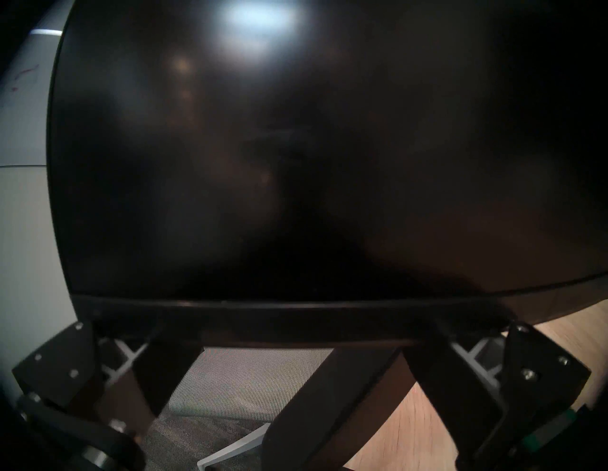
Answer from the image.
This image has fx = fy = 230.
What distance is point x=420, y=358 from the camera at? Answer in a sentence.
The camera is 78 mm from point x=420, y=358.
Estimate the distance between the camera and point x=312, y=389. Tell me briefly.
148 mm or so.
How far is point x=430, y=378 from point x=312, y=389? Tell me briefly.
Best guess: 102 mm.
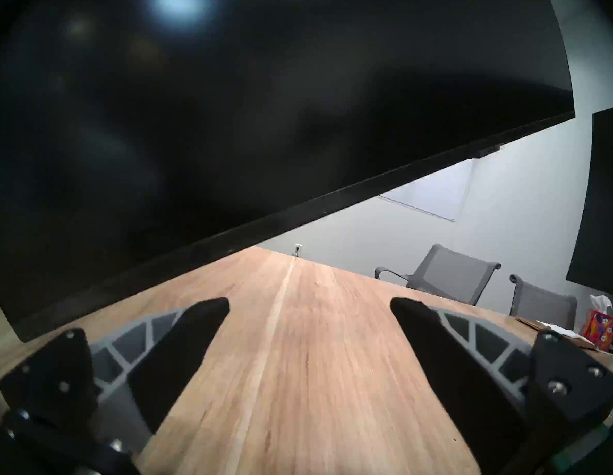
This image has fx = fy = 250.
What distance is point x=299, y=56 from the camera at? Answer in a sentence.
The camera is 133 mm from point x=299, y=56.
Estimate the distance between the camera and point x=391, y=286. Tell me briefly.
666 mm or so.
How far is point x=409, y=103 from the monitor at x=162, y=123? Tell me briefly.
Best guess: 162 mm.
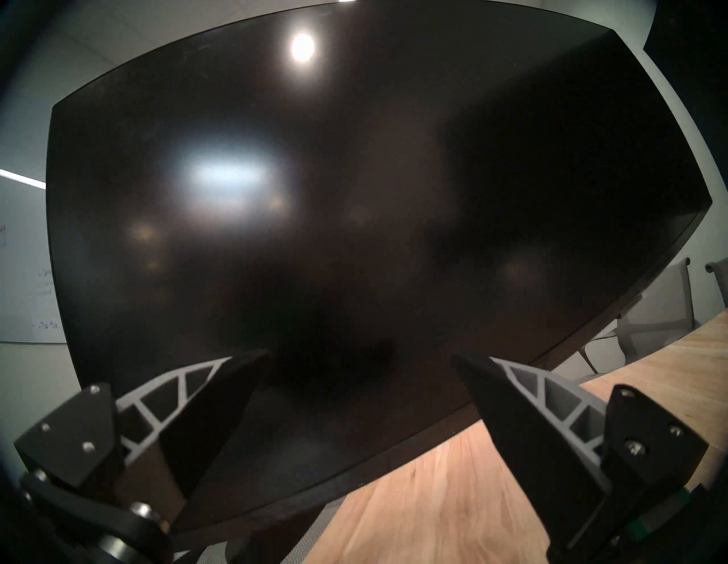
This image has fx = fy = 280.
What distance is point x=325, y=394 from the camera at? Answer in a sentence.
The camera is 154 mm from point x=325, y=394.
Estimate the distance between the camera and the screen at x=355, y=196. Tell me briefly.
174 mm or so.
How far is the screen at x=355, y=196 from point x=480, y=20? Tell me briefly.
Best guess: 260 mm.
